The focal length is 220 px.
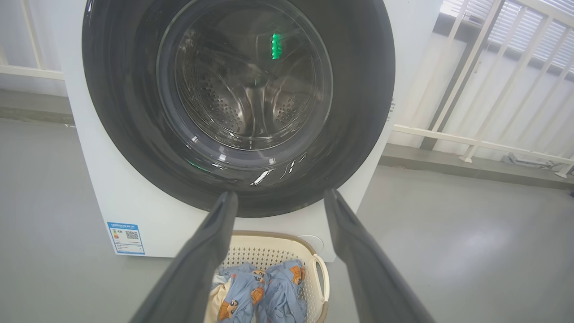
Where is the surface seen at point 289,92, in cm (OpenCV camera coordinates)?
(0.4, -16.0, 43.2)

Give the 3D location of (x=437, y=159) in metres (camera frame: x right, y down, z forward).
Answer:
(1.076, -0.099, 1.548)

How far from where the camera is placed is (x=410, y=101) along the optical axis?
1426 mm

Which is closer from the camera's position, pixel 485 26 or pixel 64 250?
pixel 64 250

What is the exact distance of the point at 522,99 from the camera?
138.6cm

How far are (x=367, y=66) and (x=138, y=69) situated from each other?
0.364 meters

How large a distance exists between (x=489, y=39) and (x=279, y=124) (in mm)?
1573

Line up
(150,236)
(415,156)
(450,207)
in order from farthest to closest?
(415,156), (450,207), (150,236)

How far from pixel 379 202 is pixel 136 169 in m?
0.996

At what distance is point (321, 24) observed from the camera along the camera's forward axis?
32.5 centimetres

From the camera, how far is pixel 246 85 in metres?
0.424

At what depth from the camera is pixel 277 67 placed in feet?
1.326

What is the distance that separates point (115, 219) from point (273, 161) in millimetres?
392

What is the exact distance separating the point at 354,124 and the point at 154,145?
0.367m

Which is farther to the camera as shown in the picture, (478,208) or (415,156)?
(415,156)

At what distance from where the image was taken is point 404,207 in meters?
1.064

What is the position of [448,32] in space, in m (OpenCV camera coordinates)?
(0.945, -0.831, 1.237)

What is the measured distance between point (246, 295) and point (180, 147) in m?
0.330

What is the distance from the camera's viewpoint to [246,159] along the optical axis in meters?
0.483

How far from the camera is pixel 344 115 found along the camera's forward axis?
396 millimetres

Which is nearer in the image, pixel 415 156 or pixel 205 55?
pixel 205 55

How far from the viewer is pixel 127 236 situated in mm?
529

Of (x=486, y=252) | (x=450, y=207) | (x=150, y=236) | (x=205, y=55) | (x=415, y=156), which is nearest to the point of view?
(x=205, y=55)
